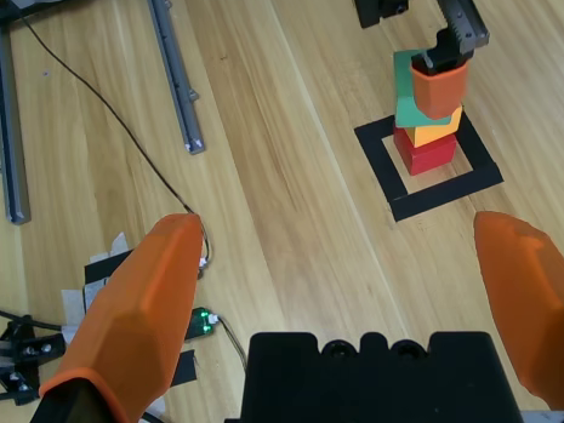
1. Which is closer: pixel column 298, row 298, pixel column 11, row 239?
Pixel column 298, row 298.
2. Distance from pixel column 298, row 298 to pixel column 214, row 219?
110 mm.
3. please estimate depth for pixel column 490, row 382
72 mm.
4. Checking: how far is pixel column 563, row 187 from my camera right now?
389 mm.
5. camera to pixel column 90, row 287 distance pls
446 mm.
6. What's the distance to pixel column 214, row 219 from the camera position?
448 mm.
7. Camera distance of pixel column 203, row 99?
497 mm.
